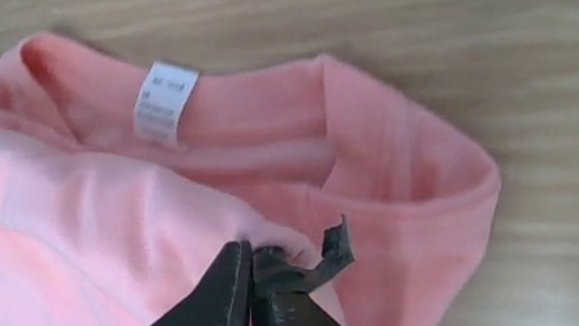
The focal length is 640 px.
which way does the pink cloth at (72, 226) need to move to get to the small white tag? left or right?
right
Picture-wise, does getting the pink cloth at (72, 226) to the small white tag require moving it down or up?
up
